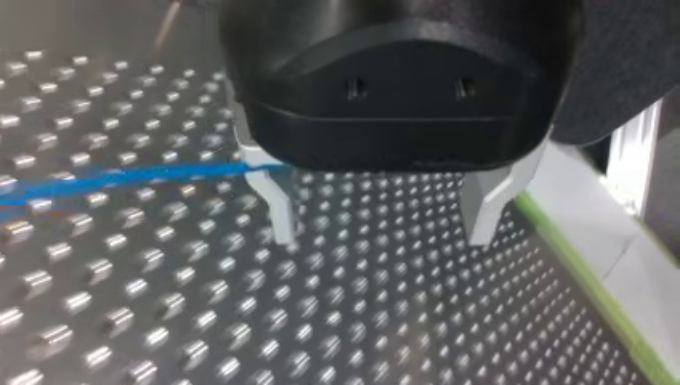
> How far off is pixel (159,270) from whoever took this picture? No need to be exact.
19 cm
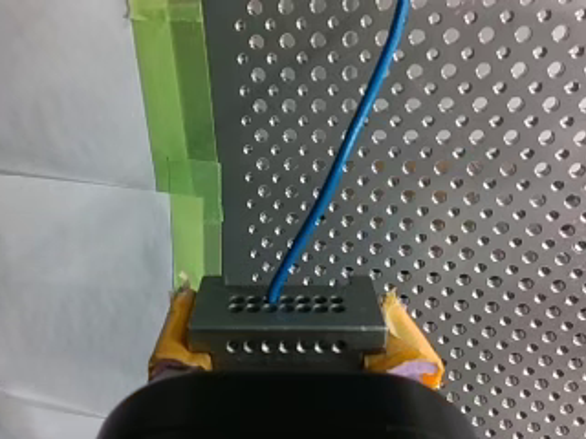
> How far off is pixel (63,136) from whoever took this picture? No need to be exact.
41 cm
